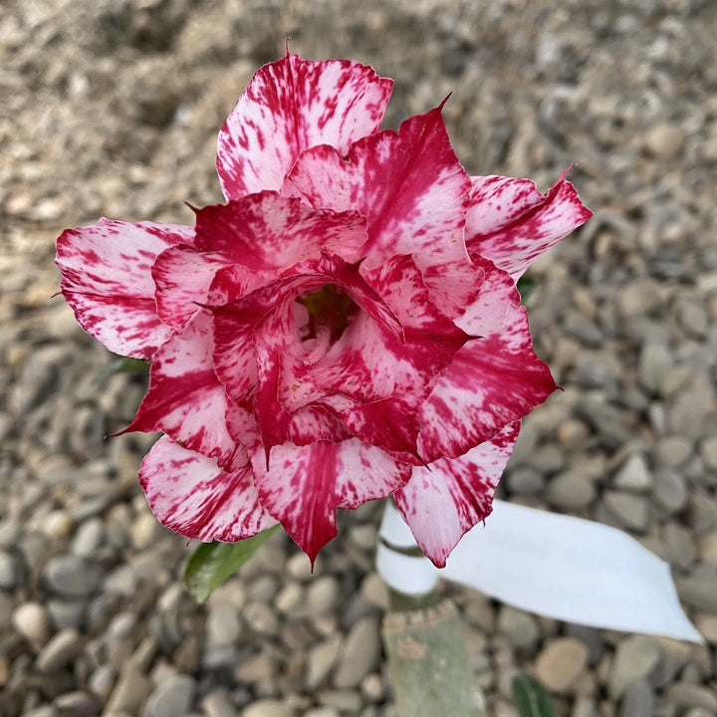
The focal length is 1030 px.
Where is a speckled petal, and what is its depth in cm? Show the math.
Position in the image: (485, 373)
Edge pixels: (451, 455), (517, 290)
Size in the image = √((517 − 451)² + (455 − 290)²) = 178 px
Physical size ≈ 2.7 cm
Distance = focal length × physical size ÷ size in the image = 1030 × 2.7 ÷ 178 = 15.6 cm
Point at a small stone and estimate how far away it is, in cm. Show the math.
Position in the image: (358, 653)
Edge pixels: (345, 686), (372, 618)
Size in the image = √((372 − 345)² + (686 − 618)²) = 73 px
Physical size ≈ 2.3 cm
Distance = focal length × physical size ÷ size in the image = 1030 × 2.3 ÷ 73 = 32.5 cm
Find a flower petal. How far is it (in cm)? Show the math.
Position in the image: (401, 200)
Edge pixels: (318, 146), (471, 286)
Size in the image = √((471 − 318)² + (286 − 146)²) = 207 px
Physical size ≈ 3.1 cm
Distance = focal length × physical size ÷ size in the image = 1030 × 3.1 ÷ 207 = 15.4 cm
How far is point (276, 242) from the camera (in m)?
0.15
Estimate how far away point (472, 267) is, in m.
0.15
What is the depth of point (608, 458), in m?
0.37
